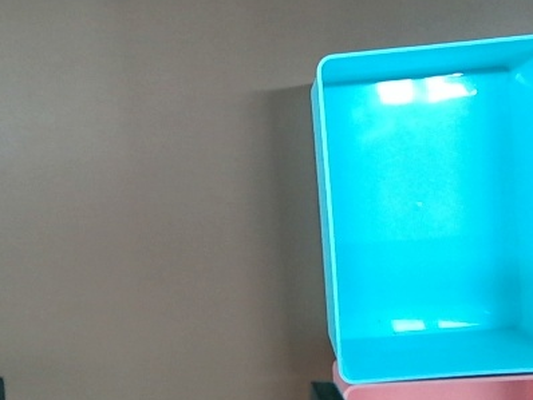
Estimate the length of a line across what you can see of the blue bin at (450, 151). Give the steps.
True size ~ 32.1 cm
Edge pixels: (444, 44), (463, 374)
Apparent size = sqrt((463 - 444)**2 + (374 - 44)**2) = 331 px
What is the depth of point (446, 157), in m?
0.573
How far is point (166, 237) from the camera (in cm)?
59.8
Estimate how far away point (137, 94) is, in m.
0.587
